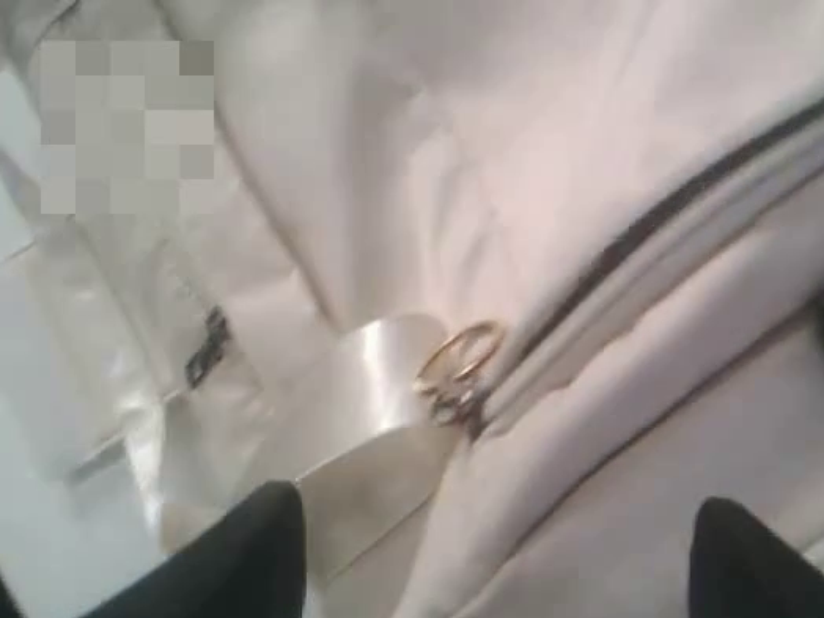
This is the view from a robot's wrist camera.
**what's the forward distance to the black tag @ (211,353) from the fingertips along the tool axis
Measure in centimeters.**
About 19.1 cm

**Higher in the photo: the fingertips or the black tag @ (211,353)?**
The black tag @ (211,353)

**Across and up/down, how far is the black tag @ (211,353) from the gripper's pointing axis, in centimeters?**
Left: 11.3 cm; down: 3.9 cm

